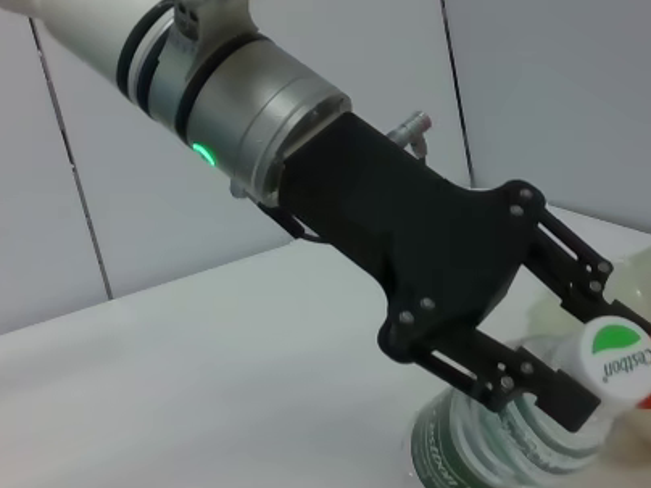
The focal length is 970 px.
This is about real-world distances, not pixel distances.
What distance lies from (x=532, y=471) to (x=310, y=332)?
371 millimetres

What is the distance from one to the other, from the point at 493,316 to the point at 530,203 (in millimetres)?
352

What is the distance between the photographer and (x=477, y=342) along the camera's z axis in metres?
0.367

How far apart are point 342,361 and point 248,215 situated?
0.312 m

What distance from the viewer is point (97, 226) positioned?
0.929 m

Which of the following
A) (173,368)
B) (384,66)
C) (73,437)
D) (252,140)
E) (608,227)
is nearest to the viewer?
(252,140)

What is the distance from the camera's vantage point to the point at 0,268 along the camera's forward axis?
90.6 centimetres

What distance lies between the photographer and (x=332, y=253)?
0.939 m

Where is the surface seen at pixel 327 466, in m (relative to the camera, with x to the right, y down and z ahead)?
(0.002, 0.128, 0.572)

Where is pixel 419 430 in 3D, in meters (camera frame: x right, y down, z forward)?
(0.043, 0.085, 0.449)

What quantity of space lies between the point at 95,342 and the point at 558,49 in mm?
475

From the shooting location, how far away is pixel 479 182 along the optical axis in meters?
1.054

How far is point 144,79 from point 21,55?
501 mm

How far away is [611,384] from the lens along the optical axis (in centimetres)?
37.3

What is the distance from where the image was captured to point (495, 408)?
367 mm

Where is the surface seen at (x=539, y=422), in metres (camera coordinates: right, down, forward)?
(0.085, 0.071, 0.393)

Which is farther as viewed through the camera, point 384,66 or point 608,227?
point 384,66

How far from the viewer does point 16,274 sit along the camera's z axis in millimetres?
913

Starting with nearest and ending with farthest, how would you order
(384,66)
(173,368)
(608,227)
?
(173,368) < (608,227) < (384,66)

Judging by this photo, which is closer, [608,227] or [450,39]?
[608,227]

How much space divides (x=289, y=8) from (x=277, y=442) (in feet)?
1.576

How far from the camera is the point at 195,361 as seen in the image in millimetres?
757

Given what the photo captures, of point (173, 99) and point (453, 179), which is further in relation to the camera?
point (453, 179)
